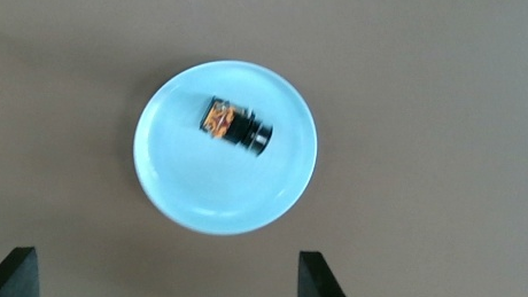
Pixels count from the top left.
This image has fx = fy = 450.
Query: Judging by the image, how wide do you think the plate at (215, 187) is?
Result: 188 mm.
